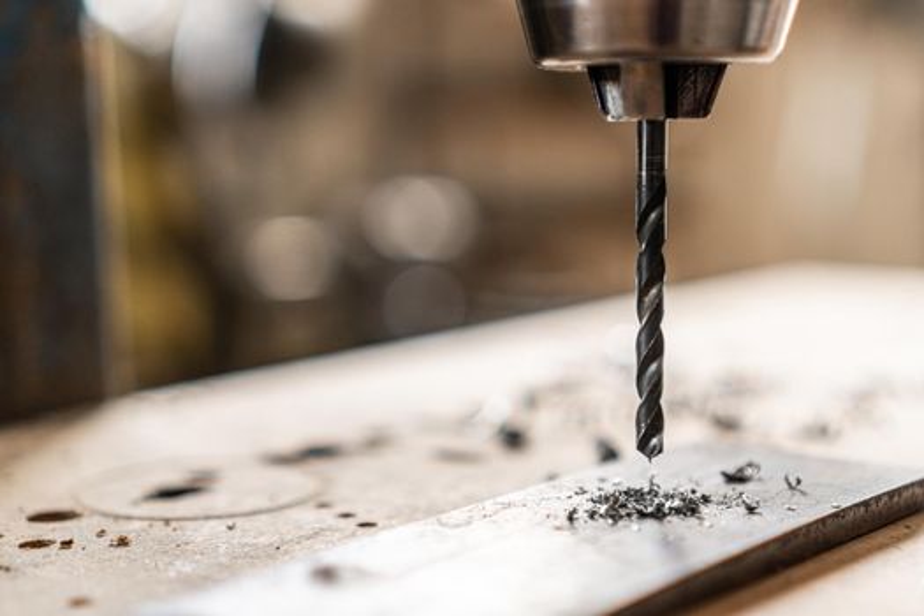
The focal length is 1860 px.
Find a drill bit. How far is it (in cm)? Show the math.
Pixel: (650, 286)
Endpoints: (650, 120), (650, 458)
Size in pixels = 458 - 120 = 338 px
Real size ≈ 7.3 cm
Distance = focal length × real size / size in pixels = 1860 × 7.3 / 338 = 40.2 cm
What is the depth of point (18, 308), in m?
0.552
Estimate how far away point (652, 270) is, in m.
0.400
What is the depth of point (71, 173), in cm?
56.0
